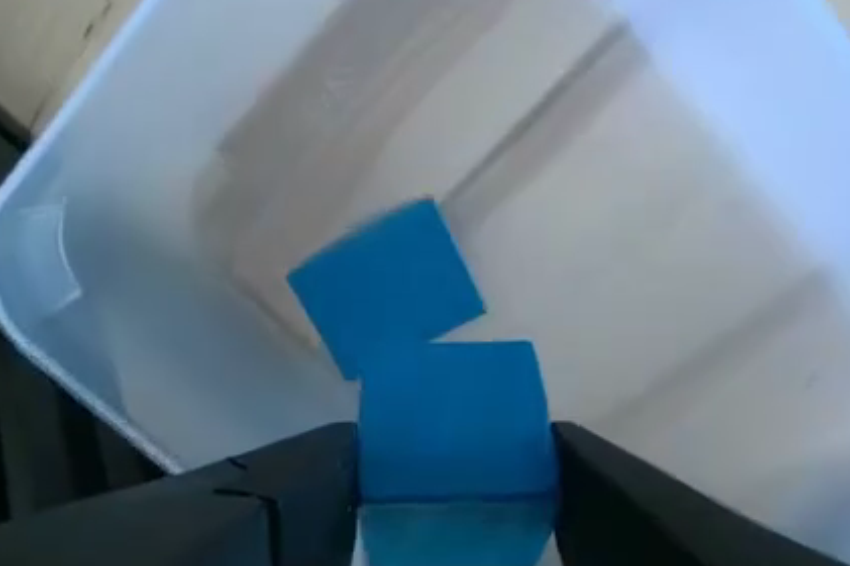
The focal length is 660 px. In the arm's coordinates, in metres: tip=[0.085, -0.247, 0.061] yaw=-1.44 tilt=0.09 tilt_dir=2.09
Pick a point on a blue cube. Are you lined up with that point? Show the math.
Blue cube: at (451, 451)
Going straight down, the gripper lands at: (452, 455)
Gap right in the picture ≈ 0.000 m
Gap up in the picture ≈ 0.006 m
Picture right, in the arm's axes = (cos(yaw), sin(yaw)) = (cos(-1.44), sin(-1.44)) = (0.130, -0.991)
Picture up, in the arm's axes = (-sin(yaw), cos(yaw)) = (0.991, 0.130)
Move = gap right · picture right + gap up · picture up = 0.000 · (0.130, -0.991) + 0.006 · (0.991, 0.130) = (0.006, 0.001) m
Goal = tip + move = (0.085, -0.247) + (0.006, 0.001) = (0.091, -0.246) m
Length of the move = √(0.006² + 0.001²) = 0.006 m
Lined up (within 0.02 m)? 0.006 < 0.02, so yes
